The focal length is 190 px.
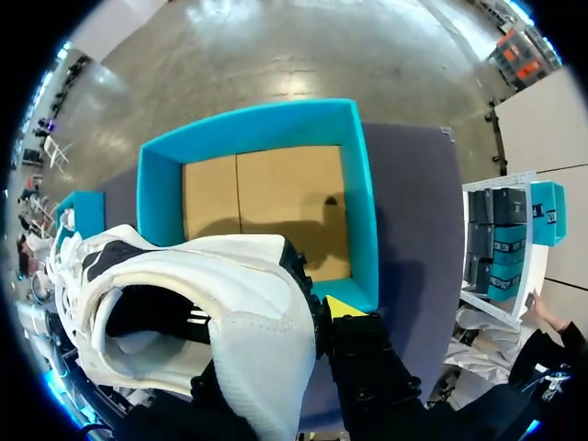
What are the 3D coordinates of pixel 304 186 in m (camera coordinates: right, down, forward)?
(-0.005, -0.077, 0.367)

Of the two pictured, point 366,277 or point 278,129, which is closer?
point 366,277

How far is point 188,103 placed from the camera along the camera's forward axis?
1.14 m

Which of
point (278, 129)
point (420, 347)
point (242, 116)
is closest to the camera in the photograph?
point (242, 116)

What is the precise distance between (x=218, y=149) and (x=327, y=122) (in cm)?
21.1

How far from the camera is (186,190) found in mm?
367

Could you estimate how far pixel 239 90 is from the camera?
1137 mm

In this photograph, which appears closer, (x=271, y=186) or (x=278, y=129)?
(x=278, y=129)

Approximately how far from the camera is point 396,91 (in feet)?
3.72

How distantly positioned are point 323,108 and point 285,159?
14.6 cm

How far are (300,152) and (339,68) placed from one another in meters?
1.36

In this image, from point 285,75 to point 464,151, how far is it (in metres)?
1.58

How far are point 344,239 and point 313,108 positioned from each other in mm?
241

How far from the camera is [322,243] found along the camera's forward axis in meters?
0.37

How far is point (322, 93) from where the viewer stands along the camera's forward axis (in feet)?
3.74

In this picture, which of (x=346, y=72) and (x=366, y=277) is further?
(x=346, y=72)

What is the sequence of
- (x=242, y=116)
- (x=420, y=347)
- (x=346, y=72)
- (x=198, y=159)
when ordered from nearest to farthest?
(x=242, y=116)
(x=198, y=159)
(x=420, y=347)
(x=346, y=72)

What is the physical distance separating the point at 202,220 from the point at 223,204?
0.200ft

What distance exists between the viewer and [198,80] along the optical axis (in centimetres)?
113.3

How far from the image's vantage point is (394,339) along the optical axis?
1.249 ft

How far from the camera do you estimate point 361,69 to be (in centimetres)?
112.7

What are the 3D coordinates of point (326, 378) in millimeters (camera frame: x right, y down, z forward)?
(51, 398, 386)

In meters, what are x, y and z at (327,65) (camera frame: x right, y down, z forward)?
(0.162, -1.261, 1.128)
